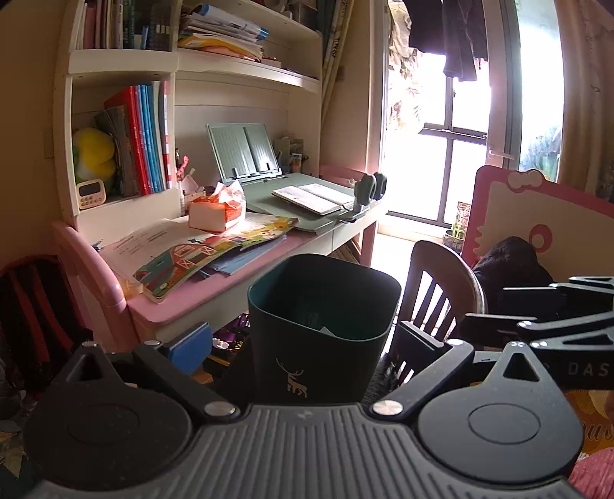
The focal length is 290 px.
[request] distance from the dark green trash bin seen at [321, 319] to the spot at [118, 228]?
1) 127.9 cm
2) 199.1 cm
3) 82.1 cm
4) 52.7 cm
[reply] 4)
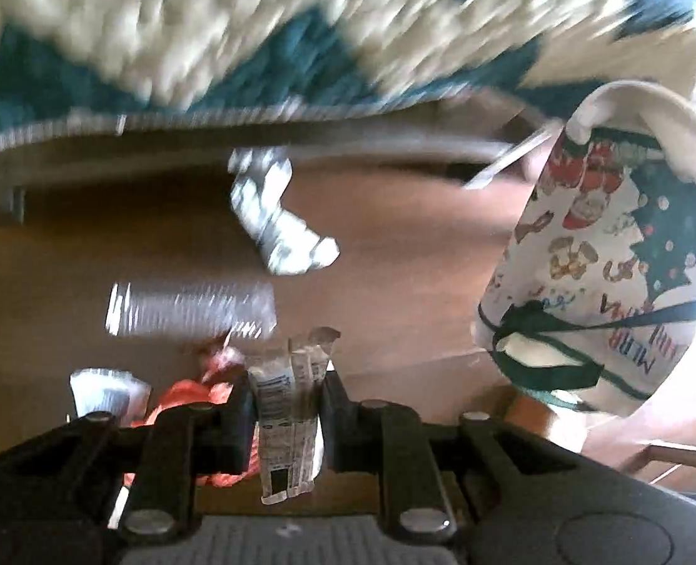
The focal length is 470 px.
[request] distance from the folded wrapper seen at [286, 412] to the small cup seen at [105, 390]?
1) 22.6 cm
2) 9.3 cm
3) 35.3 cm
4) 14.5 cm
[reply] 3)
